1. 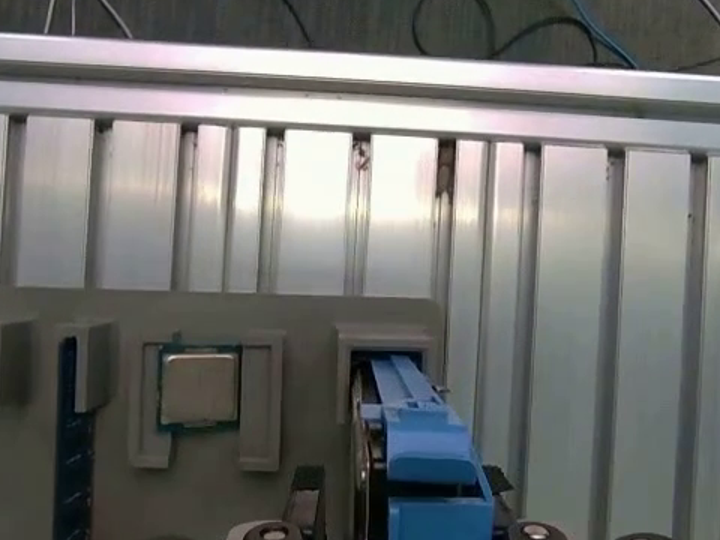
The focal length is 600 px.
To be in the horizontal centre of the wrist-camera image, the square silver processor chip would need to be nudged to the right.
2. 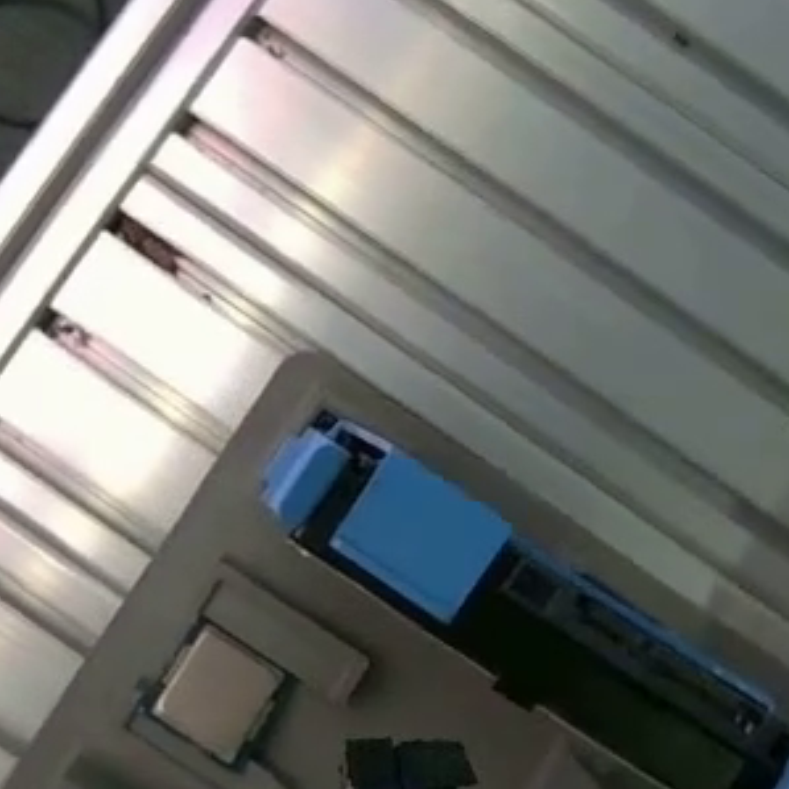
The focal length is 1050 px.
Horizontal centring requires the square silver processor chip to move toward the right.
